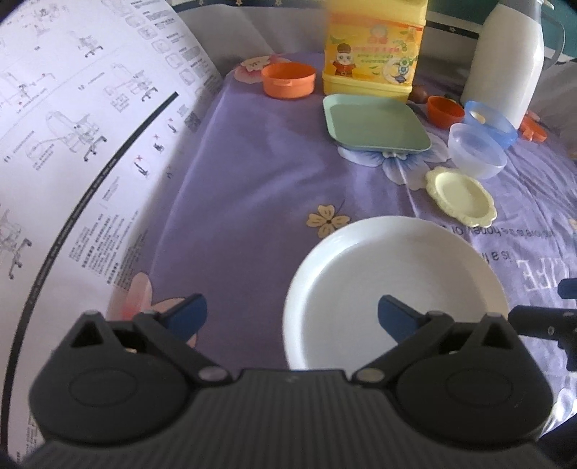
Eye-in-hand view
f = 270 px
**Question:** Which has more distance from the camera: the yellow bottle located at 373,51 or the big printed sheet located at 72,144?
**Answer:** The yellow bottle

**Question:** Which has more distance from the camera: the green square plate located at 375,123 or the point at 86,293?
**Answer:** The green square plate located at 375,123

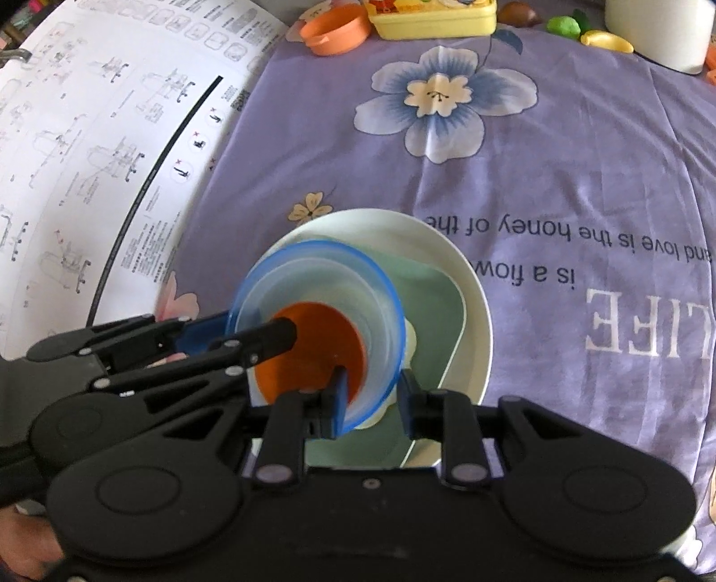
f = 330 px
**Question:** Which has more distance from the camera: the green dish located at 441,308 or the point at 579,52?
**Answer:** The point at 579,52

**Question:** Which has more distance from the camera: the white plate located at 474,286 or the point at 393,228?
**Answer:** The point at 393,228

